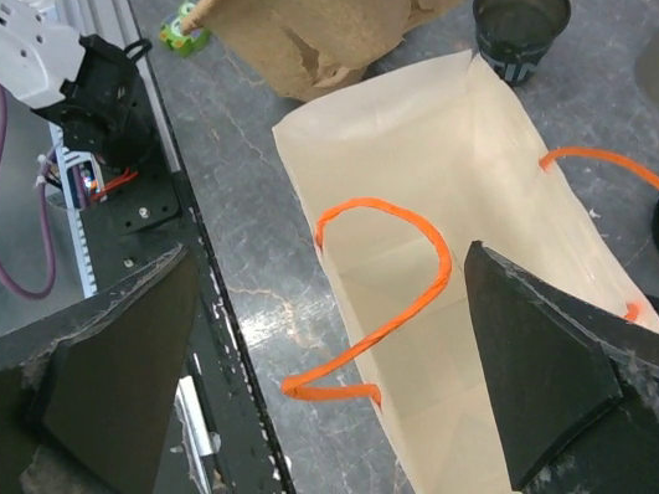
Input: How much reach is still needed along the approach axis to get level with the cream paper bag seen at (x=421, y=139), in millimeters?
Output: About 144 mm.
Input: What's the lateral misalignment of the cream paper bag relative to the jaws, in millimeters?
Output: 51 mm right.
